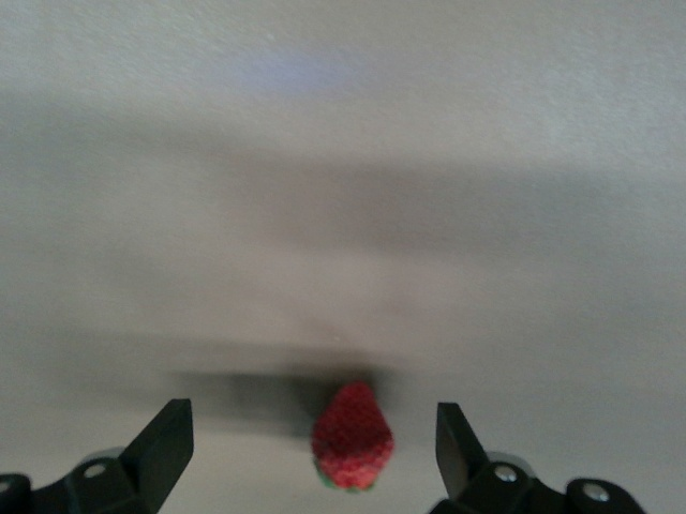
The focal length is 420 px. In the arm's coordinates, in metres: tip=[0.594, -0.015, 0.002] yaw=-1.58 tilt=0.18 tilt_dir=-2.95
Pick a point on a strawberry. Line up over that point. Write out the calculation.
Strawberry: at (351, 434)
Spot straight below the gripper: (318, 409)
Offset right in the picture ≈ 0.012 m
Offset up in the picture ≈ 0.000 m
Picture right, in the arm's axes = (cos(yaw), sin(yaw)) = (cos(-1.58), sin(-1.58)) = (-0.009, -1.000)
Picture up, in the arm's axes = (-sin(yaw), cos(yaw)) = (1.000, -0.009)
Move = offset right · picture right + offset up · picture up = 0.012 · (-0.009, -1.000) + 0.000 · (1.000, -0.009) = (0.000, -0.012) m
New position = tip + move = (0.594, -0.015) + (0.000, -0.012) = (0.594, -0.027) m
Distance to move = √(0.000² + (-0.012)²) = 0.012 m
Lined up to begin with (within 0.02 m)? 0.012 < 0.02, so yes
